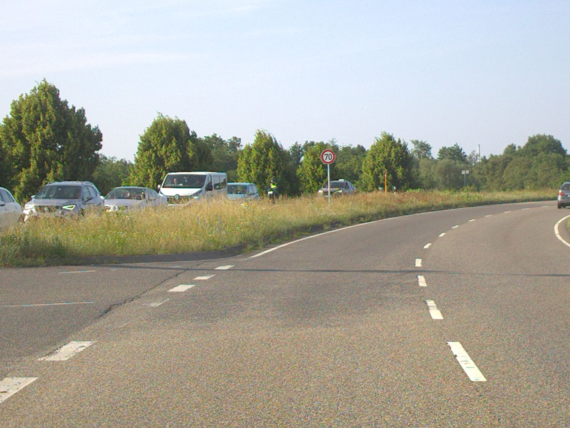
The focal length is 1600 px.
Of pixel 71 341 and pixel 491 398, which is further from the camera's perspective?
pixel 71 341

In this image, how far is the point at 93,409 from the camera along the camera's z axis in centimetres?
1085

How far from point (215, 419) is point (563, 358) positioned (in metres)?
5.01

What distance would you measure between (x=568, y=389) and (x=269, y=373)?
8.02 ft

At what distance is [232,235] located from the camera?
3539 cm

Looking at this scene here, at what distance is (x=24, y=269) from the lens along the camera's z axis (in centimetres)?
2686

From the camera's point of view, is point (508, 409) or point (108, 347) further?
point (108, 347)

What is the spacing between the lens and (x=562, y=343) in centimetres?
1579

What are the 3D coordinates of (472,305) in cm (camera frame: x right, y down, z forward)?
(239, 117, 2037)

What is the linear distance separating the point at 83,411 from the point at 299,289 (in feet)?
41.3

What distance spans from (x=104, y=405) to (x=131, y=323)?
6.50 meters

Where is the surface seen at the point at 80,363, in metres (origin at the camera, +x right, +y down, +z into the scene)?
(-1.72, 1.25, 13.53)

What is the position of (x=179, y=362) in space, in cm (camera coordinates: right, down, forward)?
(-90, 125, 1357)

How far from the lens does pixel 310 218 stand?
49568 mm

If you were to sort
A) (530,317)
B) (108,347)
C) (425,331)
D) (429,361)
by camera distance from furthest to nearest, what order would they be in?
(530,317) > (425,331) > (108,347) > (429,361)

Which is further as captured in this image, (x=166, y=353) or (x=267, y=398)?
(x=166, y=353)

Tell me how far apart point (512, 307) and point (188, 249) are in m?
12.3

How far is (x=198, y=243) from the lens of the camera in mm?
32406

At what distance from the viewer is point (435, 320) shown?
59.2 feet

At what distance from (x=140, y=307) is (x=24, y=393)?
805cm

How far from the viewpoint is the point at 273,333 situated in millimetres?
16327

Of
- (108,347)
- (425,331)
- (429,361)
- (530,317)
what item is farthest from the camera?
(530,317)

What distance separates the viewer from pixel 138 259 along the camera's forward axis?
1172 inches
